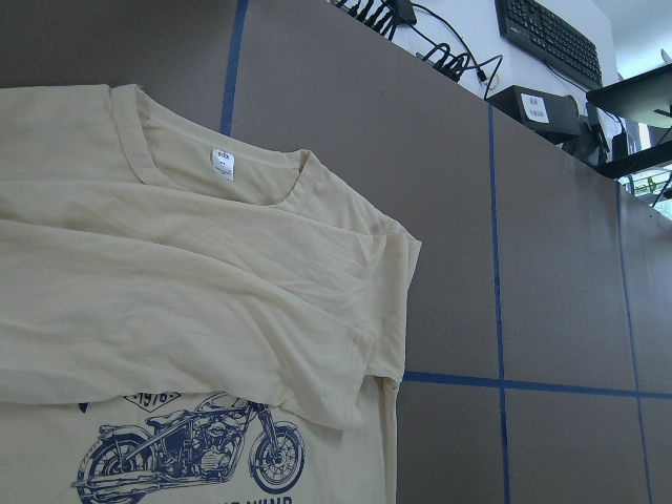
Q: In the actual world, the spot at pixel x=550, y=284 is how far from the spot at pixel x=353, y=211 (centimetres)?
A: It's about 39 centimetres.
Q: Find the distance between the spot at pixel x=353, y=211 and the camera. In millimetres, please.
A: 507 millimetres from the camera.
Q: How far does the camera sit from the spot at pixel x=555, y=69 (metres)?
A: About 1.13 metres from the camera.
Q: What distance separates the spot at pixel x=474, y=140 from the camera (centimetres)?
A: Around 68 centimetres.
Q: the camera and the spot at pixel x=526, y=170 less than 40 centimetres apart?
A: Nope.
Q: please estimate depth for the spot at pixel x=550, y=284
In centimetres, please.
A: Close to 73 centimetres.
